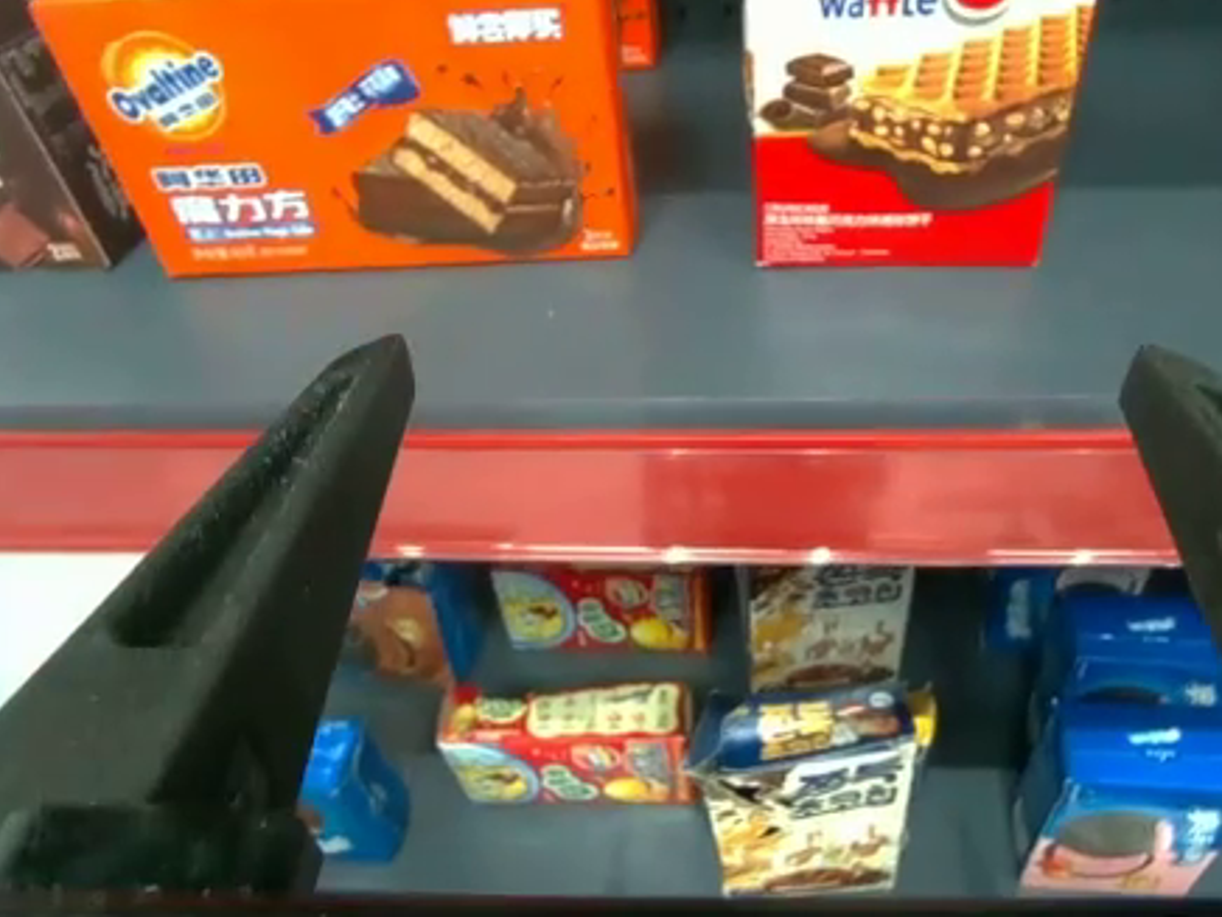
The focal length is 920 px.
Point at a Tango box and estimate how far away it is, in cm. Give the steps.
Position in the image: (906, 77)
Edge pixels: (746, 88), (1077, 88)
Span in pixels = 1077 − 746 = 331 px
Actual span ≈ 10.0 cm
Depth = focal length × actual span / span in pixels = 920 × 10.0 / 331 = 27.8 cm
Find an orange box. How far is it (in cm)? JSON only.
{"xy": [346, 105], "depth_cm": 29.5}
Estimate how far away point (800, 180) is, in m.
0.30
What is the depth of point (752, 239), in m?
0.33
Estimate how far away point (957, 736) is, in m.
0.63
